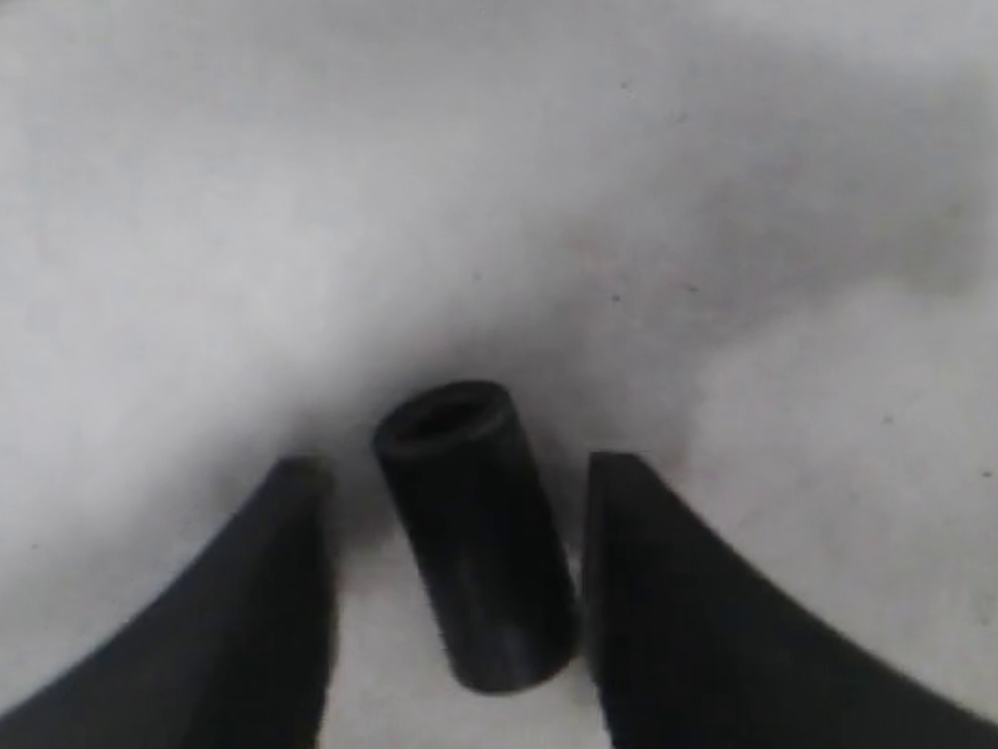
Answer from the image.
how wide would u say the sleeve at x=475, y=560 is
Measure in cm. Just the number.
1.8
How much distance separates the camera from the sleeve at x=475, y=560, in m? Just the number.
0.108
